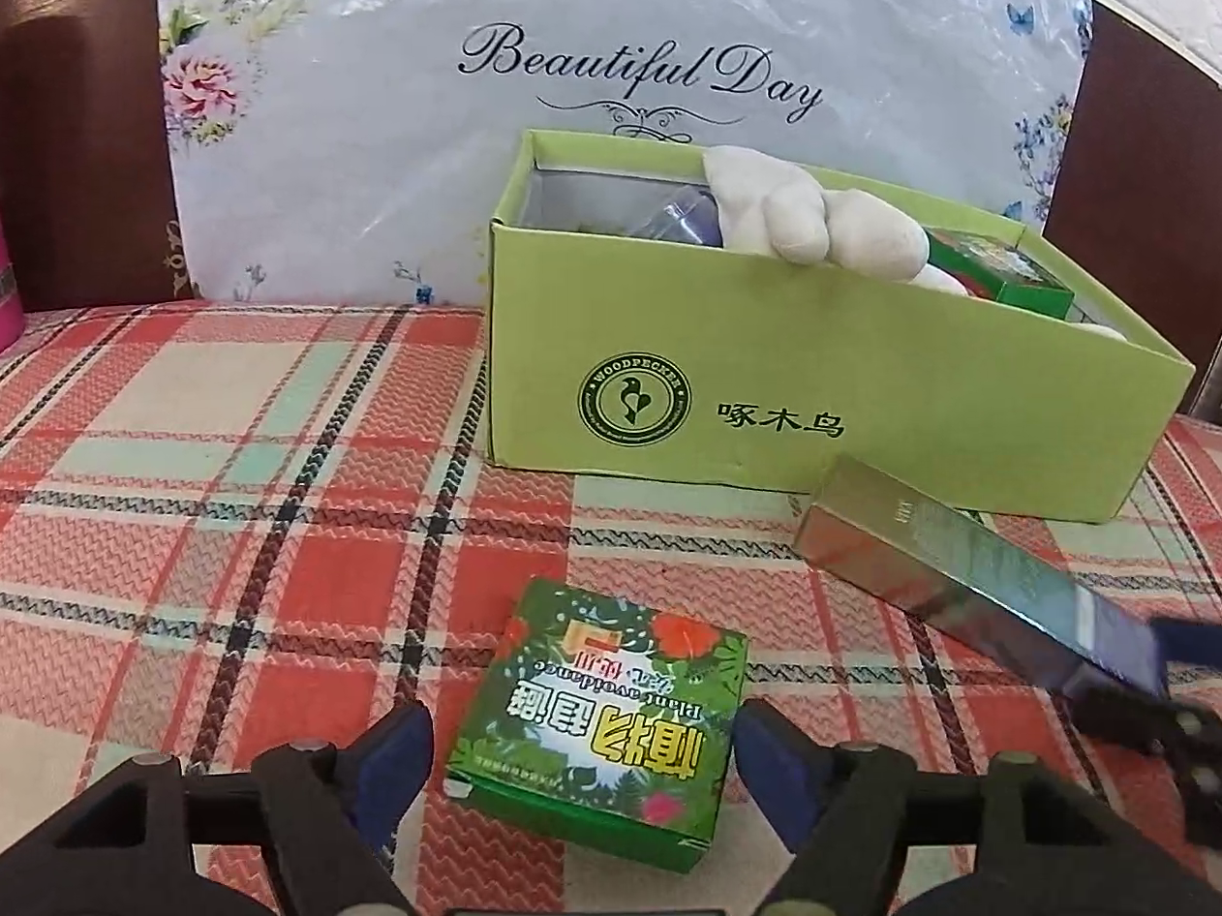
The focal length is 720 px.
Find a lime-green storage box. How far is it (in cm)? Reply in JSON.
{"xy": [659, 360], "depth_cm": 21.7}
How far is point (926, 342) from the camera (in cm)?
20.7
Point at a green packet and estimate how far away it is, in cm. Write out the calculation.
Position in the image: (595, 736)
Opposite edges: (482, 686), (728, 758)
Size in the image = √((728 − 482)² + (758 − 686)²) = 256 px
True size ≈ 5.2 cm
Depth = focal length × true size ÷ size in the image = 720 × 5.2 ÷ 256 = 14.6 cm
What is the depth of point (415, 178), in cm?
31.6
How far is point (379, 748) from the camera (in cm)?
11.4
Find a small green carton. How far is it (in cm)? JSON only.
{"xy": [988, 263], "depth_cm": 25.1}
